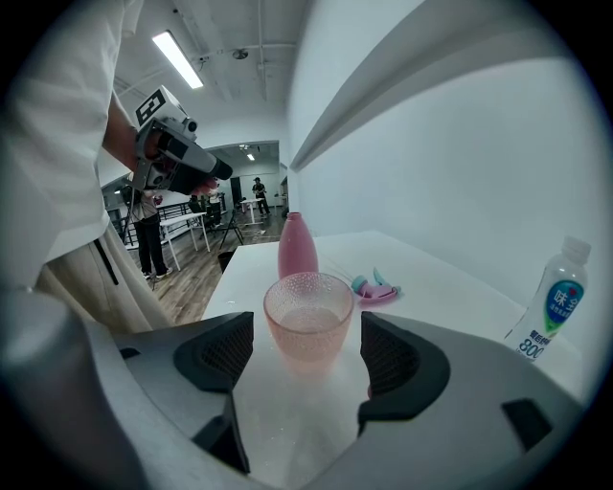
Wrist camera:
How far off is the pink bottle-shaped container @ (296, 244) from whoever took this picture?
0.252 m

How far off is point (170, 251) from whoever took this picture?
2.662 m

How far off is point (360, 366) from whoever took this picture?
0.135 m

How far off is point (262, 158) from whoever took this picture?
4.593 m

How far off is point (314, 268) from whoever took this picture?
0.271 m

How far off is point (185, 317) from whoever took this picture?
1.069 m

